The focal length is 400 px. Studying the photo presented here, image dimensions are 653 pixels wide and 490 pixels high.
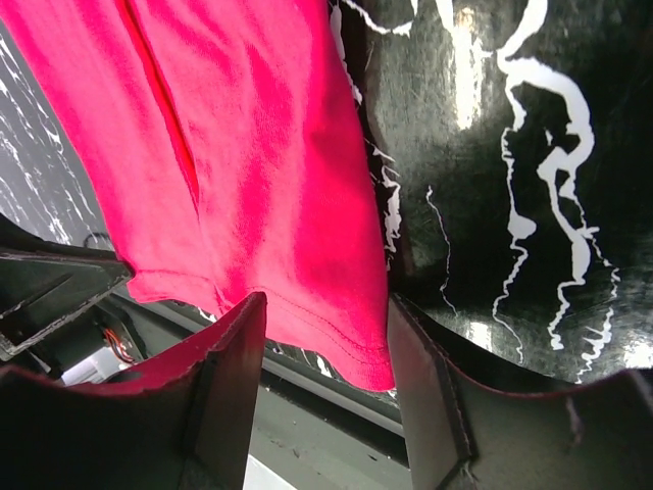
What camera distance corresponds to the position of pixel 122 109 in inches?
7.81

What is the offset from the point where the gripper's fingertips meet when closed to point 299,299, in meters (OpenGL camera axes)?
(-0.011, -0.001, -0.015)

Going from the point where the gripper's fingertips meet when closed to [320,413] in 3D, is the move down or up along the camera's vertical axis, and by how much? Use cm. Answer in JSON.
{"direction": "down", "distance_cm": 7.9}

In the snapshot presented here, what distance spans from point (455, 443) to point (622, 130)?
7.2 cm

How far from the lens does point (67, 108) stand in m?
0.243

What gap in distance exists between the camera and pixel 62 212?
38.6cm

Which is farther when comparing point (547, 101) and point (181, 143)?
point (181, 143)

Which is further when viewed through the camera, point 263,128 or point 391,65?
point 263,128

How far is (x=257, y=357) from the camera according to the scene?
0.130 m

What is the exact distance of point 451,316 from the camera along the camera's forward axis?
0.137 meters

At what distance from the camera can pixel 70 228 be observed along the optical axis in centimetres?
39.5

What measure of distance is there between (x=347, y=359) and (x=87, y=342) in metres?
0.402

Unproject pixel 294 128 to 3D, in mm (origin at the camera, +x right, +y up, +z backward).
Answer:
(-12, 40, -132)

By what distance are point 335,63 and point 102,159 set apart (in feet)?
0.646

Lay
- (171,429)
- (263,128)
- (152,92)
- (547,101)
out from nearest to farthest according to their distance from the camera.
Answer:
(171,429)
(547,101)
(263,128)
(152,92)

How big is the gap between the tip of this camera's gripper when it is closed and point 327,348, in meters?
0.032

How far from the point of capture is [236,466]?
0.336ft

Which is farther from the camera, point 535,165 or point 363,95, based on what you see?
point 363,95

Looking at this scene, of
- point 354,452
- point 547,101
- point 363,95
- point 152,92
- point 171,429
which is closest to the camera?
point 171,429

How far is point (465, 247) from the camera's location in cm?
12.0

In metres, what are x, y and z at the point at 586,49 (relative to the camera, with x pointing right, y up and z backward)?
(0.051, 0.040, -0.079)

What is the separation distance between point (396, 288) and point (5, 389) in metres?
0.124

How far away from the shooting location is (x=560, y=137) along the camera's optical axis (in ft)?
0.295

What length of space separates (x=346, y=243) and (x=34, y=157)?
1.189 feet

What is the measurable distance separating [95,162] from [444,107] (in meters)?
0.238

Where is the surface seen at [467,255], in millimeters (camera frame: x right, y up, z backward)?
(41, -2, -121)

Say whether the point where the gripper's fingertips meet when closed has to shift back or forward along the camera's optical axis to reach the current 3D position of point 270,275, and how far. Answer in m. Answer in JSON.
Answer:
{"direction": "forward", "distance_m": 0.024}
